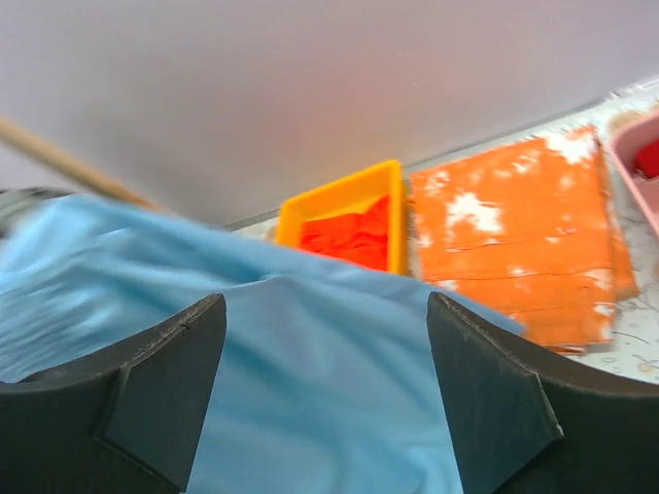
The estimated depth of pixel 320,239 from the camera is 722 millimetres.
The estimated depth of pixel 281,142 from the camera is 706 millimetres.
The estimated depth of pixel 101,184 from the camera is 619 millimetres.
